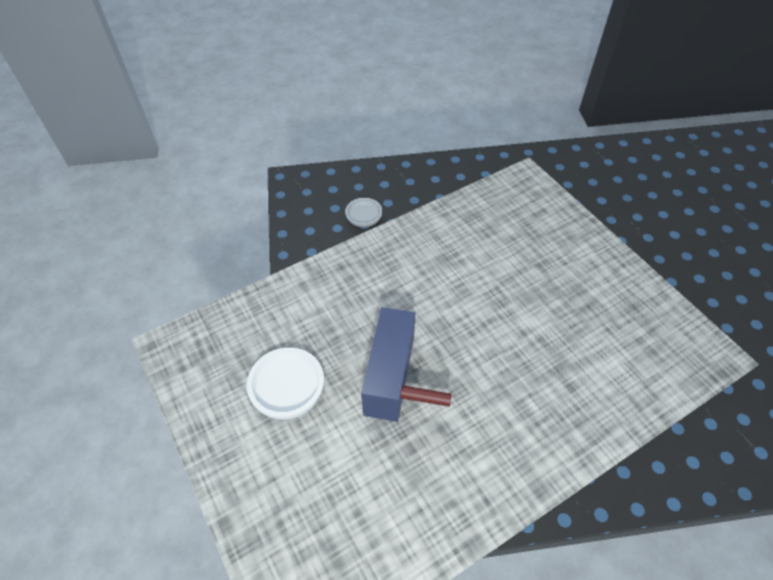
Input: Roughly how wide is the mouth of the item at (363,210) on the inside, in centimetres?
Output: 4.5 cm.
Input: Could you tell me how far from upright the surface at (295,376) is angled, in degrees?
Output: 90 degrees.
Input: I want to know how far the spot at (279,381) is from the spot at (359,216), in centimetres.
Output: 26.7 cm.
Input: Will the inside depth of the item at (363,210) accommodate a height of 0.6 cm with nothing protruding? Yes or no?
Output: Yes.
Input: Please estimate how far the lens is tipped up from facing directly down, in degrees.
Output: 36 degrees.
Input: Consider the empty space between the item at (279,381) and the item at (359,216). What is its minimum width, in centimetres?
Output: 20.9 cm.
